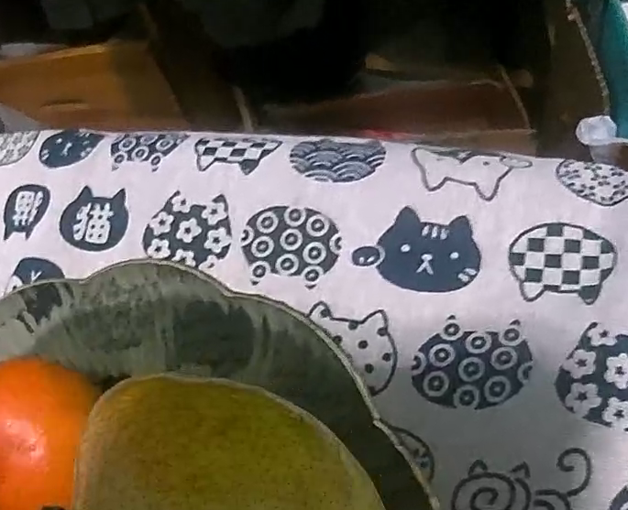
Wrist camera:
> Please determine how far apart point x=391, y=5 and point x=125, y=71 are. In centimetres, please. A rough figure will do.
35
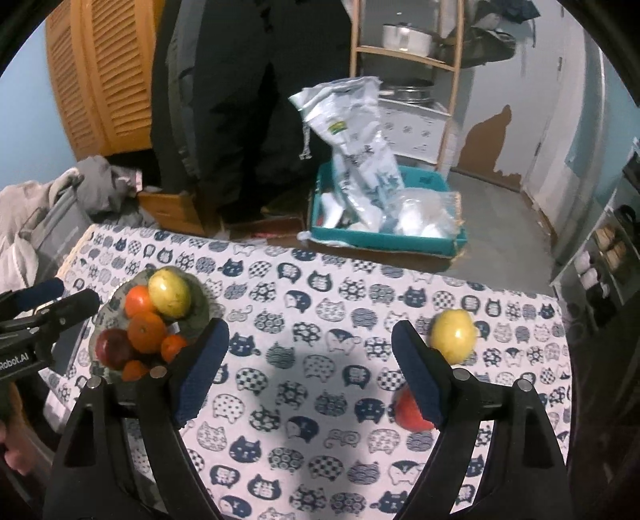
> Please determine how far apart point x=277, y=204 and point x=195, y=97 are. In centimetres, please. A rough figure will do.
53
